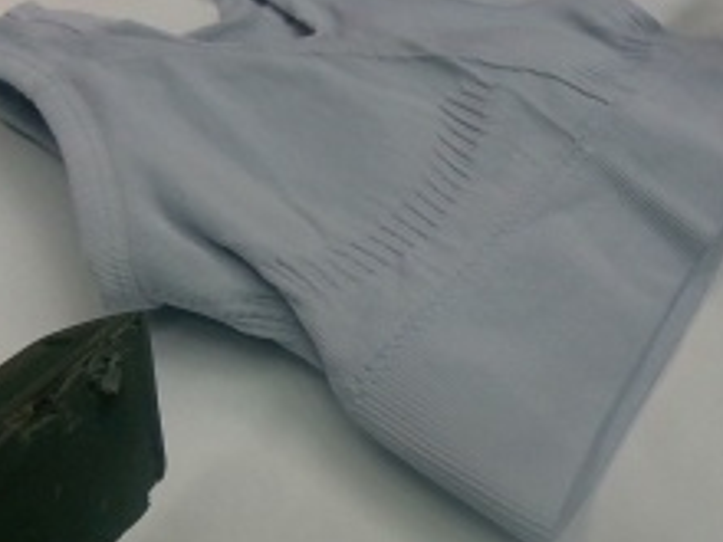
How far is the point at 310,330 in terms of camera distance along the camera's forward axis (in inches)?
7.22

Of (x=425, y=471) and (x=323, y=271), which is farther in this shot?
(x=323, y=271)

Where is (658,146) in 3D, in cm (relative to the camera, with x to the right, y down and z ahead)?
(10.9, -4.6, 25.3)

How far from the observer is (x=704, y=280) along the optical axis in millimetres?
228

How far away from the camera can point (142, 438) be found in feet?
0.295

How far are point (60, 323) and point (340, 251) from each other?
0.287 feet

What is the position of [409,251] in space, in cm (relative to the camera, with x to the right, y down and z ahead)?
(1.4, -0.6, 20.9)

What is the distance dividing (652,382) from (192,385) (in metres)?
0.130

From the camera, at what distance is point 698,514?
16.2cm

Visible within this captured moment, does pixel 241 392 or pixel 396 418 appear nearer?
pixel 396 418

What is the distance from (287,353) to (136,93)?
0.328 feet

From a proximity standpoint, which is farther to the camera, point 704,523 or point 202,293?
point 202,293

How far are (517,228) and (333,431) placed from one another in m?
0.088

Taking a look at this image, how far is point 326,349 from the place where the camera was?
180 millimetres

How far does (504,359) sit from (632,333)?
0.158 feet

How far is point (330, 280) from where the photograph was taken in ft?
0.634

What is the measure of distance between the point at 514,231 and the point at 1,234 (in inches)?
6.72

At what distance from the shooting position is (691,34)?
14.62 inches

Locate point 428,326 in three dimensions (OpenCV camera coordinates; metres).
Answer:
(0.018, 0.015, 0.190)

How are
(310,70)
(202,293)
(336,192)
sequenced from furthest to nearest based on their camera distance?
(310,70), (336,192), (202,293)

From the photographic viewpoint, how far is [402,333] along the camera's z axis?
0.186 meters

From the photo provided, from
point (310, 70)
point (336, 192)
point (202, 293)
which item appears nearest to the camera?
point (202, 293)

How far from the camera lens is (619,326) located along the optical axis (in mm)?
209
